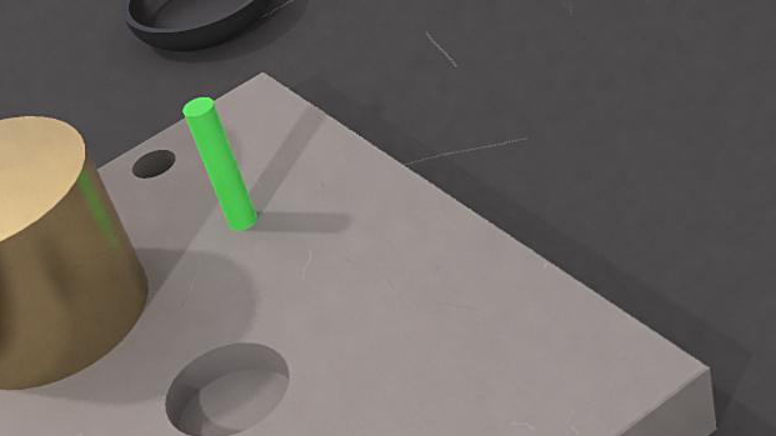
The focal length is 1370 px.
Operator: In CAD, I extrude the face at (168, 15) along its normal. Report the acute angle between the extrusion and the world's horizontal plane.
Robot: 90 degrees
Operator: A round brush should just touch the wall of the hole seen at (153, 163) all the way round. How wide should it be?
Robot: 0.5 inches
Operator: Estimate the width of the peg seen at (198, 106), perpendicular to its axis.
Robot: 0.3 inches
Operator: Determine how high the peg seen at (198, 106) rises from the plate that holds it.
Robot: 1.5 inches
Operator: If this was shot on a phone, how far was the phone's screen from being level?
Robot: 52 degrees
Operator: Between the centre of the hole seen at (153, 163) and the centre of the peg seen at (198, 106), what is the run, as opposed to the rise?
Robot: 1.8 inches
